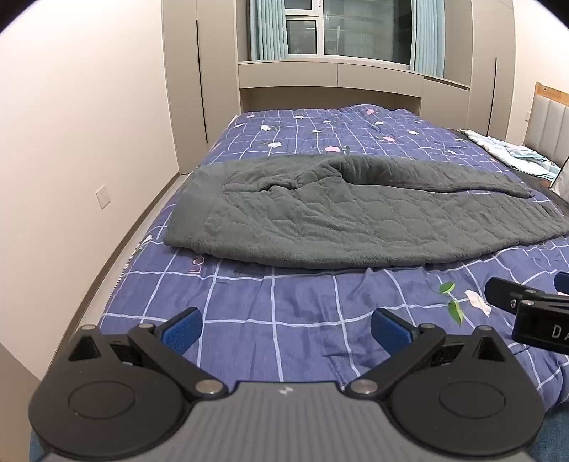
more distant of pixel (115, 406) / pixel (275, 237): Pixel (275, 237)
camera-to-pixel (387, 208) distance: 391 mm
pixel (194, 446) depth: 38 mm
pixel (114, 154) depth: 1108 mm
